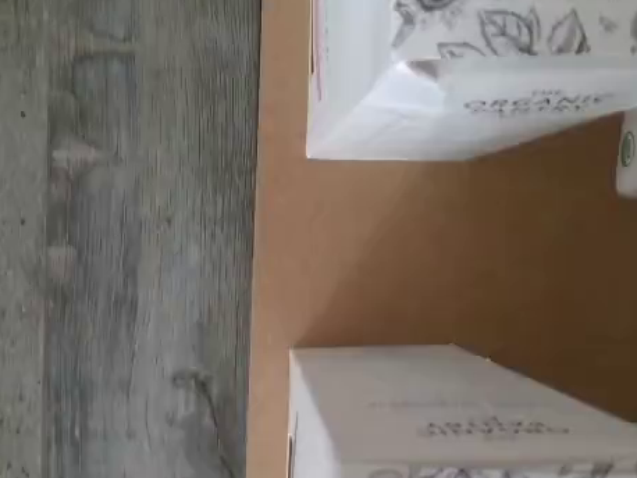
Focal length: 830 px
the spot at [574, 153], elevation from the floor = 3.1 in.
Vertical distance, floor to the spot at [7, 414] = 0.0 in.
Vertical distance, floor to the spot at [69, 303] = 0.0 in.
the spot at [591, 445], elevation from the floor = 9.9 in.
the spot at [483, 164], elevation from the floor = 2.9 in.
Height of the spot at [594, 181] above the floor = 3.1 in.
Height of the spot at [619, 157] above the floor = 3.2 in.
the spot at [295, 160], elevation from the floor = 2.8 in.
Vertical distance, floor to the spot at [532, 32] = 10.2 in.
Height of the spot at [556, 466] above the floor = 10.2 in.
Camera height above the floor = 15.7 in.
